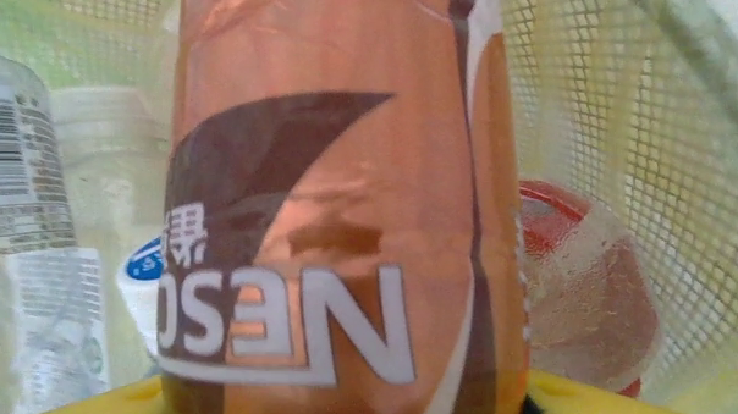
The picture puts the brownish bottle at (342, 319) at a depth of 6 centimeters.
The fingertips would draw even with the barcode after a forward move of 5 centimeters.
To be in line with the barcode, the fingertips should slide 9 centimeters left.
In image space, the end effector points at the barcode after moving up.
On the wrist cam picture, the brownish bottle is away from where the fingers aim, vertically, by 3 centimeters up.
